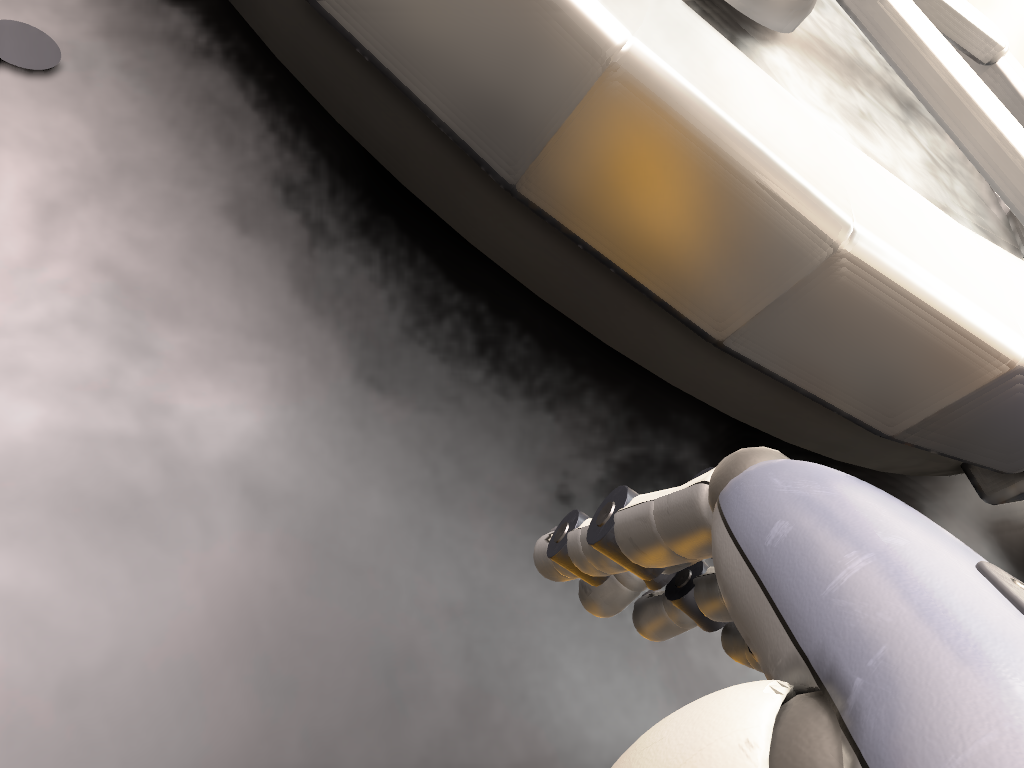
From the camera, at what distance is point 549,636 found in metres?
0.291

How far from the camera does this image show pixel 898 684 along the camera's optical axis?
0.082m

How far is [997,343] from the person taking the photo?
338 mm

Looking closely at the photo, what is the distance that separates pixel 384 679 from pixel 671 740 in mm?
170

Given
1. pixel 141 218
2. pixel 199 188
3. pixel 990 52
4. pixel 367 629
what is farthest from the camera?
pixel 990 52

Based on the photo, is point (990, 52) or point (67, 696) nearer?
point (67, 696)

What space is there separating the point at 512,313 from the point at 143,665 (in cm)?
22.2

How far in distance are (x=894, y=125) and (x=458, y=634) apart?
702 mm

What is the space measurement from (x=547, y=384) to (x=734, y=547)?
251 mm

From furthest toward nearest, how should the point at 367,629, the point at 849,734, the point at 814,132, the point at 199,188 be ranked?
the point at 814,132 → the point at 199,188 → the point at 367,629 → the point at 849,734

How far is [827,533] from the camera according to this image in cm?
10.7

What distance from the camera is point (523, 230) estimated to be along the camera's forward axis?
356 millimetres

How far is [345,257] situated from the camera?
0.339 m

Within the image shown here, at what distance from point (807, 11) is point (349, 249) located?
1.679 ft

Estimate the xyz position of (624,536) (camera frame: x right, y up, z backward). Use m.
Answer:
(0.024, -0.032, -0.170)

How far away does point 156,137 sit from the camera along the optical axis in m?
0.317

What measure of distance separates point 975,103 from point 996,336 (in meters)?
0.289

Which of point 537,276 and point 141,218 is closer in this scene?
point 141,218

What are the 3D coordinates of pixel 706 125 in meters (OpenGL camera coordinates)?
(0.070, 0.093, -0.288)

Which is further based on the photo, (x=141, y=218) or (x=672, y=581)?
(x=141, y=218)

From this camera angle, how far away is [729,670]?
33.3 centimetres

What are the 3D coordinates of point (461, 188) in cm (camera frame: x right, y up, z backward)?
(-2.2, 8.6, -35.4)

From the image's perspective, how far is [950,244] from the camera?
36.0cm
